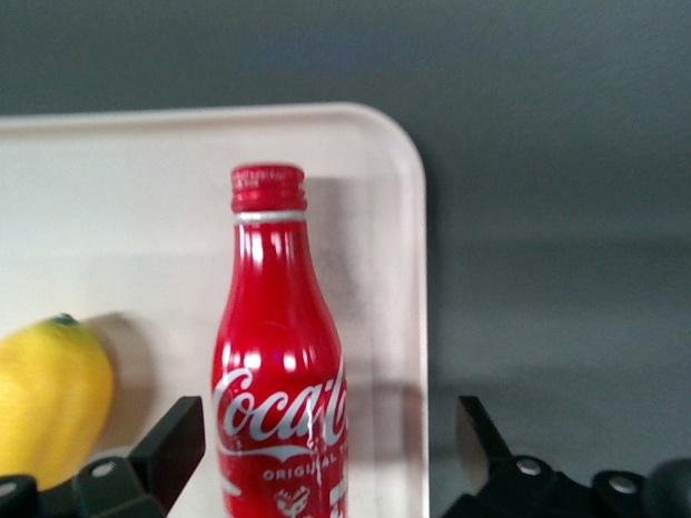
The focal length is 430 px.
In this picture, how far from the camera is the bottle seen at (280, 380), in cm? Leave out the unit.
14.3
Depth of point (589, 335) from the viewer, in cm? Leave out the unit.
19.3
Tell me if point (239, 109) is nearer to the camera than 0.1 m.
no
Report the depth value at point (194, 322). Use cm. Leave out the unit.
20.3
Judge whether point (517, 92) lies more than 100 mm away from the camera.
yes
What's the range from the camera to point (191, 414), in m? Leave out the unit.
0.130
